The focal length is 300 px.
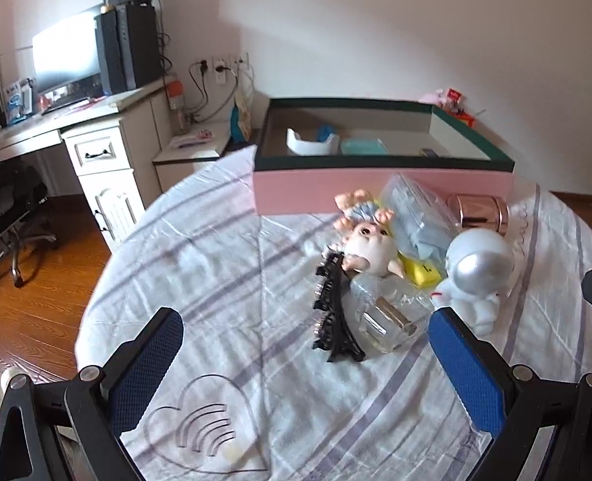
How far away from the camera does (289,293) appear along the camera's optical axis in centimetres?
20.6

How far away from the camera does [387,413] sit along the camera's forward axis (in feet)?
0.442

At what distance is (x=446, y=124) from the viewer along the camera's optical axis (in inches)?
15.43

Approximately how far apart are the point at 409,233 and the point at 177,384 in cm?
18.0

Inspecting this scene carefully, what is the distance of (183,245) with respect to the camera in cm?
24.5

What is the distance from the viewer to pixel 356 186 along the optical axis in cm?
26.4

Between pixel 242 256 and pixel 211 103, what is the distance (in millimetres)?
1280

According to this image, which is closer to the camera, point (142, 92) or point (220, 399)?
point (220, 399)

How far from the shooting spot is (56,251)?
4.222ft

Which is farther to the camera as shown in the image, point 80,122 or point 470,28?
point 470,28

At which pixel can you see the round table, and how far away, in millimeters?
(194, 264), 227 millimeters

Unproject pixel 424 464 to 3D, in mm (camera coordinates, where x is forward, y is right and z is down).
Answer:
(108, 64, 115)

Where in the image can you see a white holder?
(312, 147)

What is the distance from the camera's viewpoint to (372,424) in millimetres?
131

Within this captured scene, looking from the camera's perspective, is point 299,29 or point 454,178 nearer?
point 454,178

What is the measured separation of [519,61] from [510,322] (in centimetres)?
171.7

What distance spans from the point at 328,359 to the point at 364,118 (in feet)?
1.298

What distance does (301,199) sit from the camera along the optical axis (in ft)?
0.893

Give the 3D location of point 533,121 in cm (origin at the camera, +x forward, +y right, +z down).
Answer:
(125.2, 142.6, -69.1)
